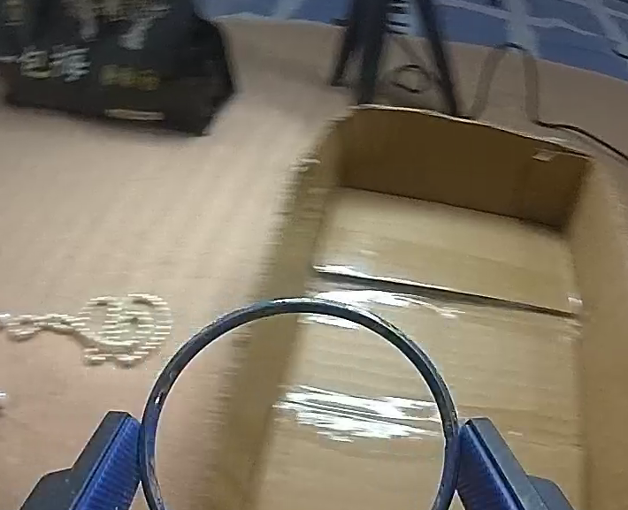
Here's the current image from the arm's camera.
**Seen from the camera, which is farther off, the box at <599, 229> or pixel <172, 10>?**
pixel <172, 10>

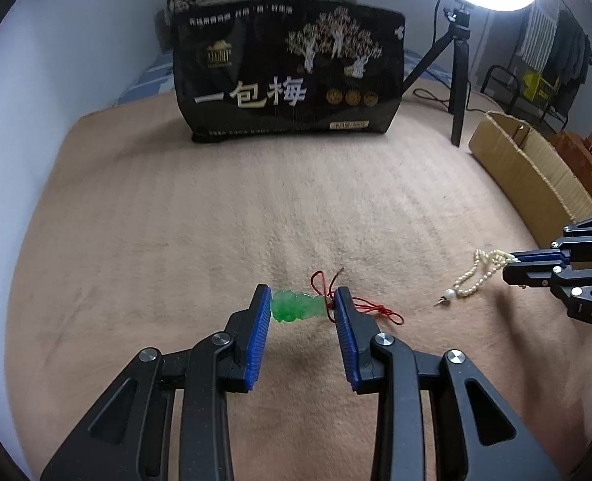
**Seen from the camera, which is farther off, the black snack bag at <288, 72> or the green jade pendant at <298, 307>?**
black snack bag

